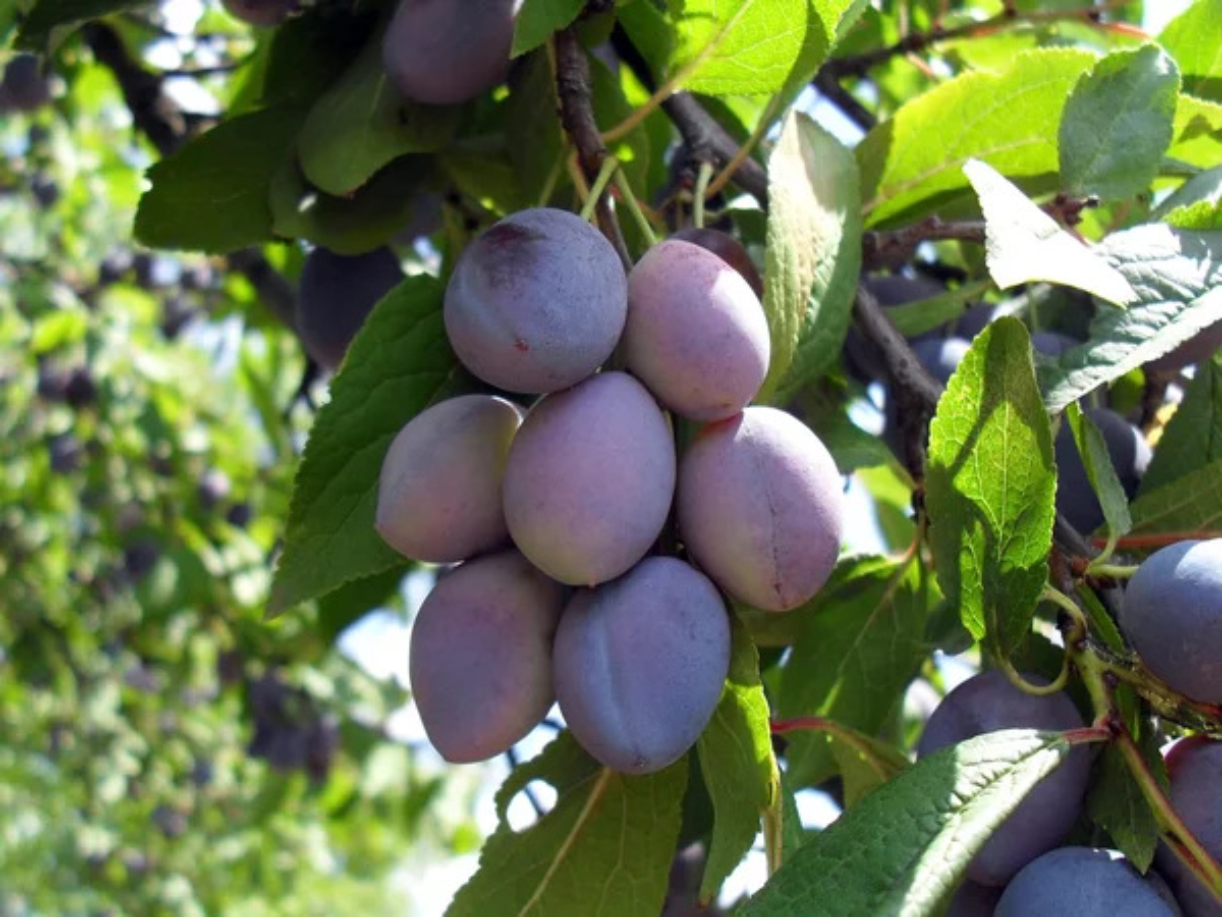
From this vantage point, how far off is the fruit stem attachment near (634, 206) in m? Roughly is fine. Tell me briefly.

The depth is 0.43 metres.

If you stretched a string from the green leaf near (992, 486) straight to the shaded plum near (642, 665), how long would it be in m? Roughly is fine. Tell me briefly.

It comes to 0.08 metres.

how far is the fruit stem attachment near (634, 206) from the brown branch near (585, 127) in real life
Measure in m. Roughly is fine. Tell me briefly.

About 0.03 metres, straight-line.

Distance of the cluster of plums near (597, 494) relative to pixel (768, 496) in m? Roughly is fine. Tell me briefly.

Around 0.03 metres, point to point.

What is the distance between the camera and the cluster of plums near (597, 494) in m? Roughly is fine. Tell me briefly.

0.37 metres.

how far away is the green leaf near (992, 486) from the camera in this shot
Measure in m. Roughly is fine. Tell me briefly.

Roughly 0.41 metres from the viewpoint.

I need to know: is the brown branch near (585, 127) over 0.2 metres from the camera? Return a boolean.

True

